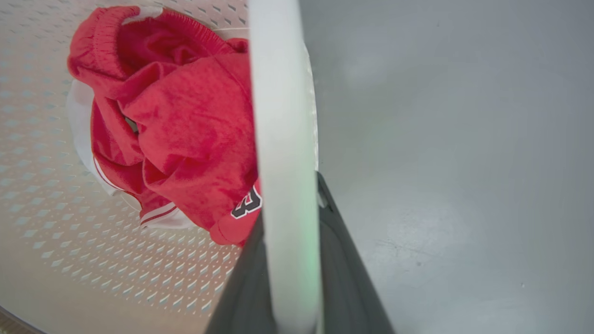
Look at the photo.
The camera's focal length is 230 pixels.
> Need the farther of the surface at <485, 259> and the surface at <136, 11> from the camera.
the surface at <485, 259>
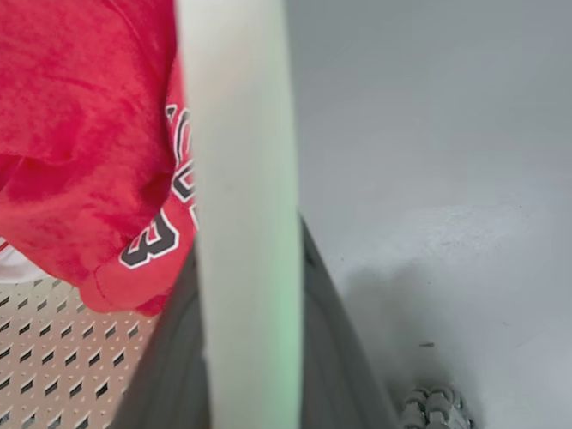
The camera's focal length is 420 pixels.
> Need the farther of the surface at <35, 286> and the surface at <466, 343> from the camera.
the surface at <466, 343>
